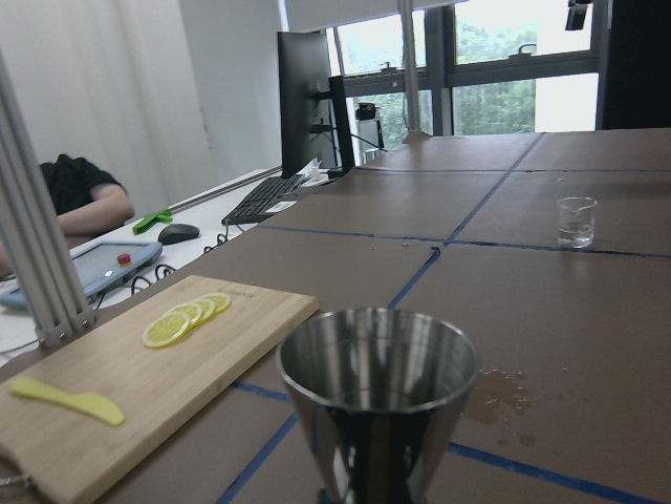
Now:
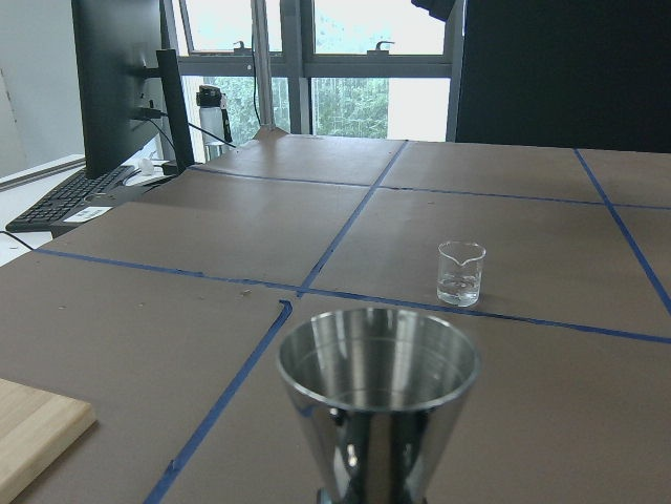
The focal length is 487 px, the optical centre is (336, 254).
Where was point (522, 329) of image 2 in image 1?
[629, 261]
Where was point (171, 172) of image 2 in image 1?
[335, 176]
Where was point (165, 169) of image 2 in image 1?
[330, 175]
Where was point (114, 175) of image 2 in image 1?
[292, 182]
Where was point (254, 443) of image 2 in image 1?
hidden
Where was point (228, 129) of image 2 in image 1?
[381, 137]
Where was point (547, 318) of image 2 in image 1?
[653, 254]
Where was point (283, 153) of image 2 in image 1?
[429, 152]
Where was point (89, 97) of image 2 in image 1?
[285, 117]
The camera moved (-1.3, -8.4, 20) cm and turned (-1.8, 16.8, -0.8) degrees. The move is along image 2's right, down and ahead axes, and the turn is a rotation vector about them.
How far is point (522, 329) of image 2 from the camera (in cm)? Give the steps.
Same point in image 1: (629, 261)
Lens distortion: small
Corrected for the turn = (629, 261) rotated by (1.8, -16.8, 0.8) degrees = (460, 248)
Disparity in y = 248 - 329 = -81 px
Pixels from centre = 248 - 254 = -6 px
Depth = (focal length × move down - pixels from centre × move ahead) / disparity = (487 × (-8.4) - (-6) × 20) / (-81) = (-4090.8 - (-120)) / (-81) = -3970.8 / (-81) = 49.0 cm
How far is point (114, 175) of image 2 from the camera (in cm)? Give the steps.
Same point in image 1: (292, 182)
Lens distortion: small
Corrected for the turn = (292, 182) rotated by (1.8, -16.8, 0.8) degrees = (140, 159)
Disparity in x = 140 - 114 = 26 px
Pixels from centre = 140 - 336 = -196 px
Depth = (focal length × move right - pixels from centre × move ahead) / disparity = (487 × (-1.3) - (-196) × 20) / 26 = (-633.1 - (-3920)) / 26 = 3286.9 / 26 = 126.4 cm
